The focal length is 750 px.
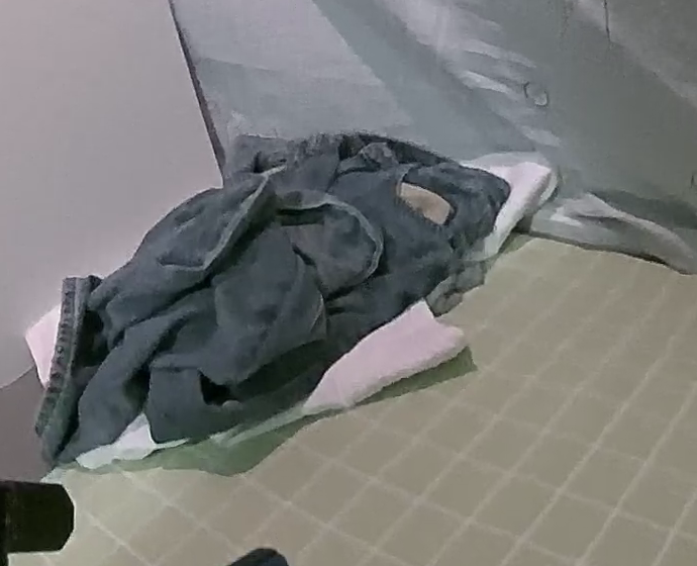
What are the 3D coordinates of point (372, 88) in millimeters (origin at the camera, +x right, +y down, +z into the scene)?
(19, -210, 803)

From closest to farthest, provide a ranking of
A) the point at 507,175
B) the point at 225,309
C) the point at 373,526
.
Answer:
the point at 373,526, the point at 225,309, the point at 507,175

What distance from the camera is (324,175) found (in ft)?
2.27

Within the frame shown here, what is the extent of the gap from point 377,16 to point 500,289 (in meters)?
0.32

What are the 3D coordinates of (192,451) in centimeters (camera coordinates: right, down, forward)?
(-12.0, 12.1, 55.0)

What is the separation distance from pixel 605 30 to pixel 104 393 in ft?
1.54

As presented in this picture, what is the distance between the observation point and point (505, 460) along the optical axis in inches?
18.45

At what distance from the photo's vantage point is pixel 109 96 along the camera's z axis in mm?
774

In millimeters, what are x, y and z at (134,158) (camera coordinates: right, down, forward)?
(-238, -137, 801)

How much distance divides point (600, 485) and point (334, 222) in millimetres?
304

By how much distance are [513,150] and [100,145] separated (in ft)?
1.42

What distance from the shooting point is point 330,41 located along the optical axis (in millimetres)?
797

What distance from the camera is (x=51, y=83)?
72.8 centimetres

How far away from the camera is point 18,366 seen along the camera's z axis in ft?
2.38

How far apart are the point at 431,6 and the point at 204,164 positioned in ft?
1.04

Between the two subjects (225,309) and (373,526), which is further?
(225,309)

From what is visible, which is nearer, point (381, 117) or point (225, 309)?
point (225, 309)

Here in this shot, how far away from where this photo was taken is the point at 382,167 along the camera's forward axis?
0.74 meters

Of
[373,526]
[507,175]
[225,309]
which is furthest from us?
[507,175]

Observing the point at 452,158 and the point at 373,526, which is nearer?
the point at 373,526

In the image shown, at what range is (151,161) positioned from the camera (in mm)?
817

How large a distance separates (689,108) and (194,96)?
54.6cm

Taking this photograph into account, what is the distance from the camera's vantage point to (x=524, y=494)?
43.8 cm
